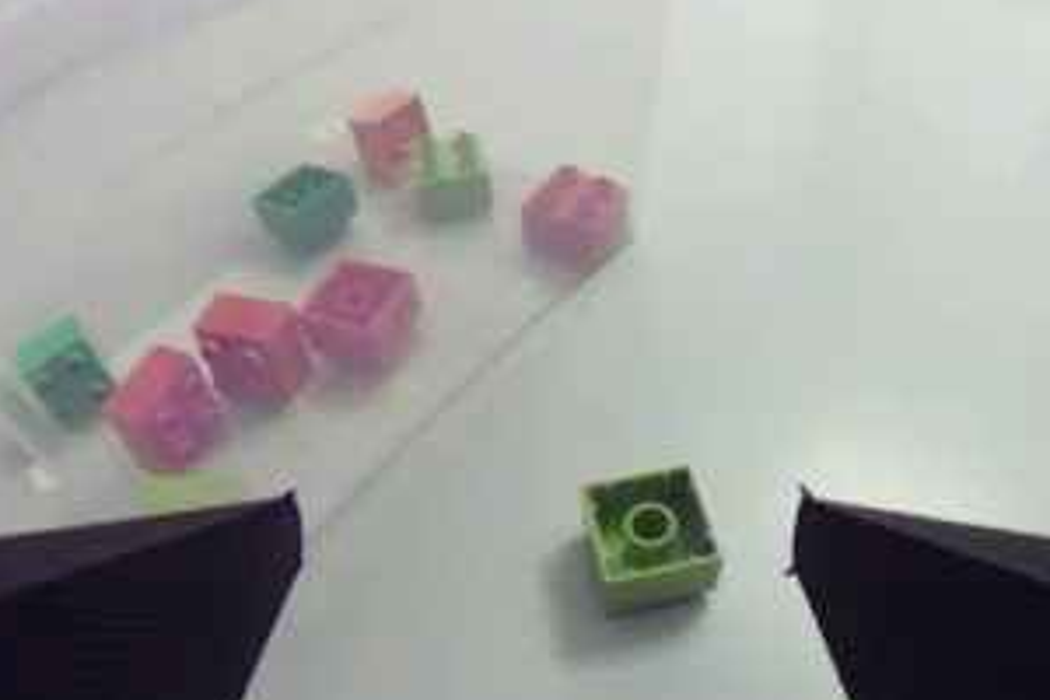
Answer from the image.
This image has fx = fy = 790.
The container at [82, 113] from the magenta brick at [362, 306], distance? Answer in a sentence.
The distance of the container at [82, 113] from the magenta brick at [362, 306] is about 10.5 centimetres.

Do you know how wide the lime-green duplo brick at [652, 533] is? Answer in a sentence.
The real width of the lime-green duplo brick at [652, 533] is roughly 3.3 centimetres.

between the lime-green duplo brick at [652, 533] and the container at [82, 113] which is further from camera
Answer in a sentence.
As for the lime-green duplo brick at [652, 533] and the container at [82, 113], the farther away is the lime-green duplo brick.

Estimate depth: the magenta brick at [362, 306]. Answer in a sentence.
The range from the camera to the magenta brick at [362, 306] is 20.4 centimetres.

